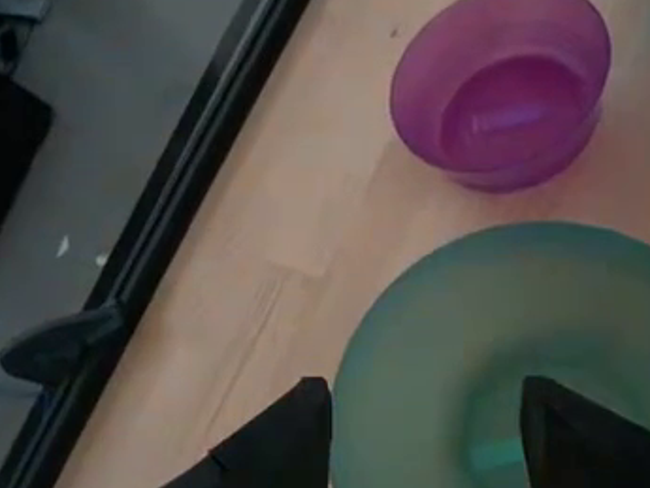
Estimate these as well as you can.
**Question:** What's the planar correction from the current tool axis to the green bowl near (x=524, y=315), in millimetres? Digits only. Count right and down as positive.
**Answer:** [55, 43]

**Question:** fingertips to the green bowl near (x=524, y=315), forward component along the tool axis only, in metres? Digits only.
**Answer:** 0.158

